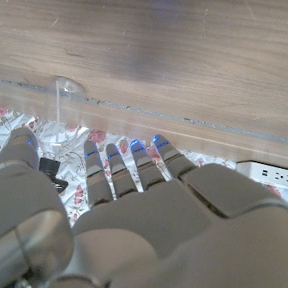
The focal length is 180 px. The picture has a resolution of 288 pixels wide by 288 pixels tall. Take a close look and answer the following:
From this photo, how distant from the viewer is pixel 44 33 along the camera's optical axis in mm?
184

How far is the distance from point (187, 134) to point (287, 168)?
1.041 feet

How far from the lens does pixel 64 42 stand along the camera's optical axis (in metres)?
0.191

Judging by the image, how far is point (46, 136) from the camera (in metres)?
0.268

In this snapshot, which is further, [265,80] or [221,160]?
[221,160]

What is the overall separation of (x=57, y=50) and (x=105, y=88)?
3.61 inches

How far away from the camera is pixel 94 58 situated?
21.1cm

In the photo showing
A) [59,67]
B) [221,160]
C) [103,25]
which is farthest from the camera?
[221,160]

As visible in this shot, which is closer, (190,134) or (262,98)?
(262,98)

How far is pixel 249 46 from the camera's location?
0.524 ft

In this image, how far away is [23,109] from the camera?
20.94 inches

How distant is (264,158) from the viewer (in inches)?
19.13

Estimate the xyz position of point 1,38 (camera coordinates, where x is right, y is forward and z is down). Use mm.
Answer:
(-177, 204, -120)

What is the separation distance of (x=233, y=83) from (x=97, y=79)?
0.573 feet

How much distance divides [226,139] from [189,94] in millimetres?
197

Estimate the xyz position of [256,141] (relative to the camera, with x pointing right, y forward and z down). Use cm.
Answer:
(21.7, 38.2, -0.3)

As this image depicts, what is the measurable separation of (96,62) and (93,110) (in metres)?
0.198

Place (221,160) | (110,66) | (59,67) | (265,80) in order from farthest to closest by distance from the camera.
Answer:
(221,160) > (59,67) > (110,66) > (265,80)

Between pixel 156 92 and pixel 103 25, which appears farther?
pixel 156 92

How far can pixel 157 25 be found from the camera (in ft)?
0.499

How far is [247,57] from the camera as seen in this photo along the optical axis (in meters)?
0.171

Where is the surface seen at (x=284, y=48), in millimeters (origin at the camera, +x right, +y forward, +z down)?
(108, 156, -69)

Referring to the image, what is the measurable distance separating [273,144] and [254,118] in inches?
5.23
